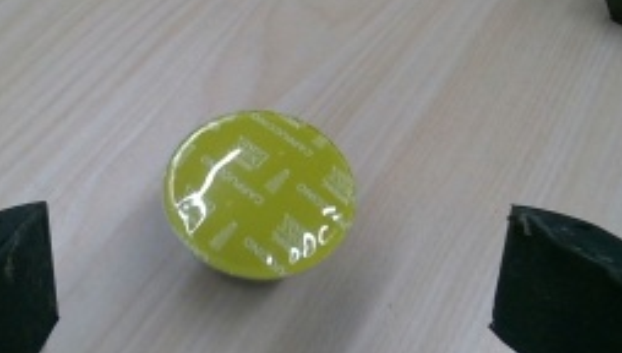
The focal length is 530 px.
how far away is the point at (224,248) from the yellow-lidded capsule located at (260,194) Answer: 1.8 cm
